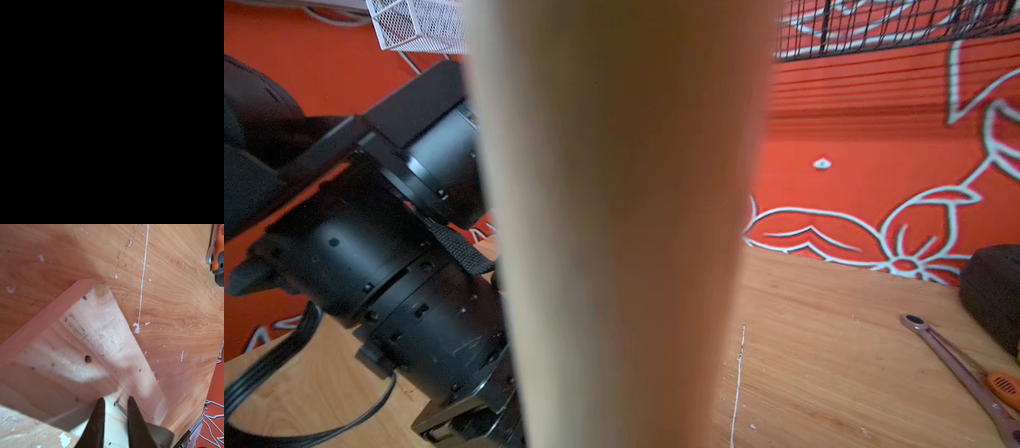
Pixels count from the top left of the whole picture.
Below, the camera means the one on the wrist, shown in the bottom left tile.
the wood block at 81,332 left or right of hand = Left.
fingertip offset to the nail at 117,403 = Right 0 cm, down 1 cm and forward 1 cm.
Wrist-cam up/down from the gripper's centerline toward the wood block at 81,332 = Up.
